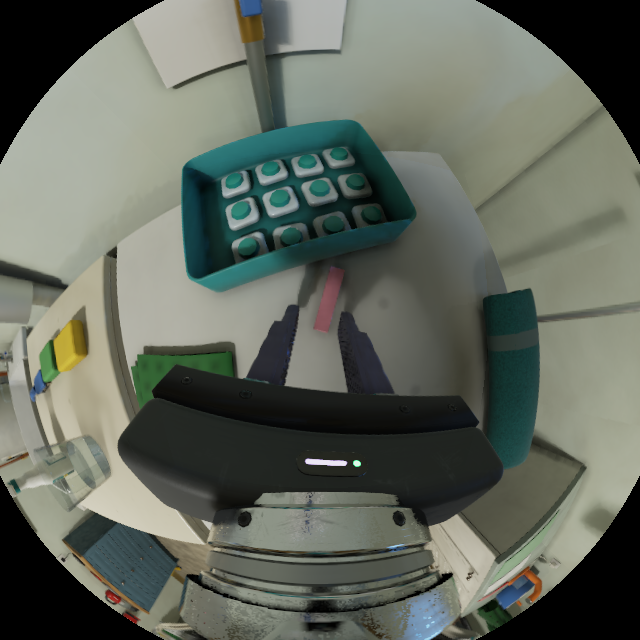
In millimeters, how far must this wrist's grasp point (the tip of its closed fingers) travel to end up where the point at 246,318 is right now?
85

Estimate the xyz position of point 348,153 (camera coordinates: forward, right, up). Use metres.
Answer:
(0.239, 0.041, 0.237)

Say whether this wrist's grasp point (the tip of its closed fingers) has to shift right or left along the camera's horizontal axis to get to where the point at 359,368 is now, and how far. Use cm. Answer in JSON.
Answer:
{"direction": "right", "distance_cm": 2.3}

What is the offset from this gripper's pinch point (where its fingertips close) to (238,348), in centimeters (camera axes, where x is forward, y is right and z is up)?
(2.1, -9.1, -3.3)

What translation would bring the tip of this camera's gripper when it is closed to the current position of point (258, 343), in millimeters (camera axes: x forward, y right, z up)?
(23, -67, -26)

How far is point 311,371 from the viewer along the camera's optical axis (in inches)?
9.10

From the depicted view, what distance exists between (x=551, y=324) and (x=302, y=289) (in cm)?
94.4

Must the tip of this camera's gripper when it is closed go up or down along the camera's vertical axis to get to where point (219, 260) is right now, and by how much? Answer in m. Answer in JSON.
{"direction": "up", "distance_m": 0.072}

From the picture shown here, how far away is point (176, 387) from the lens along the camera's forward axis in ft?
0.205

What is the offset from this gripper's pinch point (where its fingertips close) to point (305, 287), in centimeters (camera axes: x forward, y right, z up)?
(2.9, -1.5, 3.6)

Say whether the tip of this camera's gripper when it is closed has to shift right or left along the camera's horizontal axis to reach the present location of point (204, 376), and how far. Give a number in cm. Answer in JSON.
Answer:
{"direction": "left", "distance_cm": 4.3}

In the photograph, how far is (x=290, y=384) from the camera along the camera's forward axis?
229 mm

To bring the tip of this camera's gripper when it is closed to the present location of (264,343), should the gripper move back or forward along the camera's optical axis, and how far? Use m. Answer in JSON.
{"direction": "back", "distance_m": 0.084}

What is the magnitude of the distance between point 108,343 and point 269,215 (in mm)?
321

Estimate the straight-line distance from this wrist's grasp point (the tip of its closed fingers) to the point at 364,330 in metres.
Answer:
0.060

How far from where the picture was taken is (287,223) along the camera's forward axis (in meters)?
0.240

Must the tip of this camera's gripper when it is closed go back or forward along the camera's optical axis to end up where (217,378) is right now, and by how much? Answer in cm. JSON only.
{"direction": "back", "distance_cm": 13.5}

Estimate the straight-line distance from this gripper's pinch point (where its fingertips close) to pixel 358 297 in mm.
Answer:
60

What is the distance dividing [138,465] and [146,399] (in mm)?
260

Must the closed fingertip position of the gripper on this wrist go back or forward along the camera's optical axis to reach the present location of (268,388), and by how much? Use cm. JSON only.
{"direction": "back", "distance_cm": 13.4}
